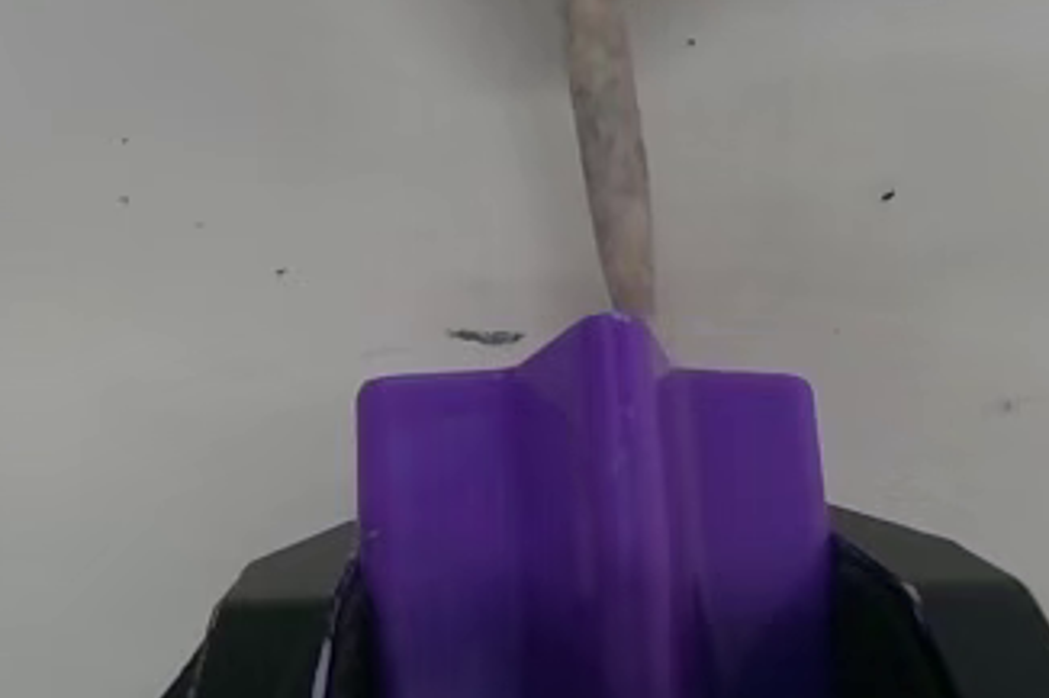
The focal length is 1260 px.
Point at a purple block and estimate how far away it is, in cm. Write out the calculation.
Location: (596, 558)
Opposite edges: (361, 563), (827, 543)
Span in the image = sqrt((827 - 361)^2 + (563 - 543)^2) = 466 px
Physical span: about 3.1 cm
Depth = focal length * physical span / span in the image = 1260 * 3.1 / 466 = 8.4 cm
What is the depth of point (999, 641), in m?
0.07
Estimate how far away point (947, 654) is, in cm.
7.0
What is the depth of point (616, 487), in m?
0.08
